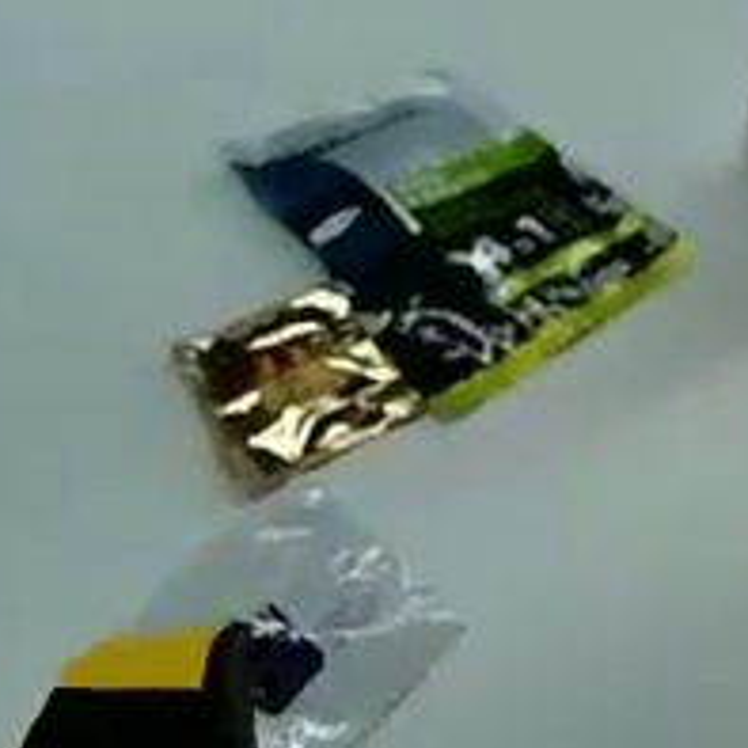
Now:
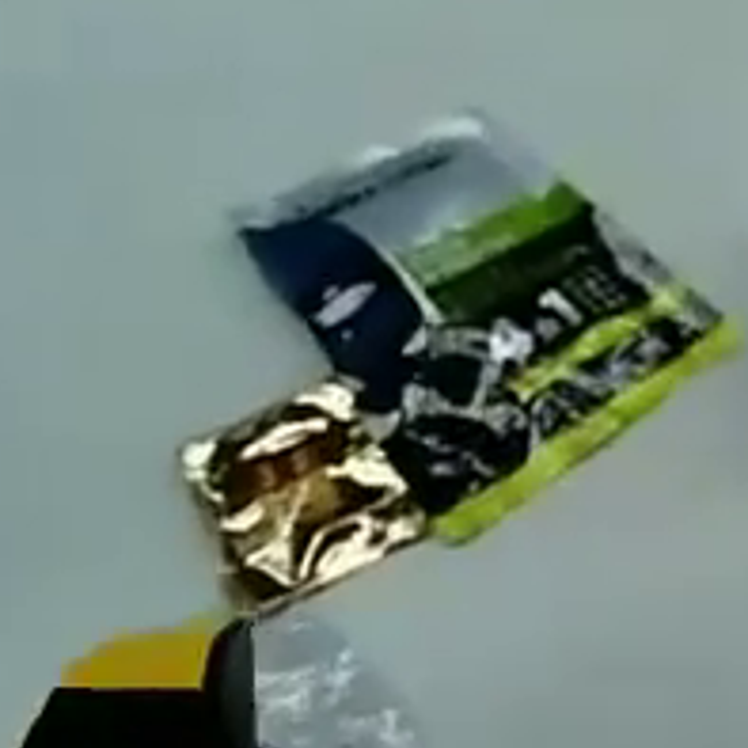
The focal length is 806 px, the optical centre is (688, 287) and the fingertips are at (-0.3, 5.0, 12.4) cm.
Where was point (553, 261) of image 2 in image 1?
[525, 194]
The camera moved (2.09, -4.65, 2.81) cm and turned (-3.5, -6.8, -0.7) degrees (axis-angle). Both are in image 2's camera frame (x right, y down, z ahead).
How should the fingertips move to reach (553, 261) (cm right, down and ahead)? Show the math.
Same point in image 1: (525, 194)
Lens distortion: small
Without the rotation = (525, 194) rotated by (3.5, 6.8, 0.7) degrees = (623, 144)
Shift in y = 144 - 261 = -117 px
Pixels from centre = 144 - 287 = -143 px
Depth = (focal length · move down - pixels from centre · move ahead) / shift = (806 · (-4.65) - (-143) · 2.81) / (-117) = (-3747.9 - (-401.83)) / (-117) = -3346.07 / (-117) = 28.6 cm
Right of the camera = (x - centre x) · depth / focal length = (553 - 688) · 28.6 / 806 = -4.8 cm
Down from the camera = (y - centre y) · depth / focal length = (261 - 287) · 28.6 / 806 = -0.9 cm
Offset = (right, down, depth) - fingertips = (-4.8, -0.9, 28.6) - (-0.3, 5.0, 12.4) = (-4.5, -5.9, 16.2) cm
Would closing now pinch that exact spot? no
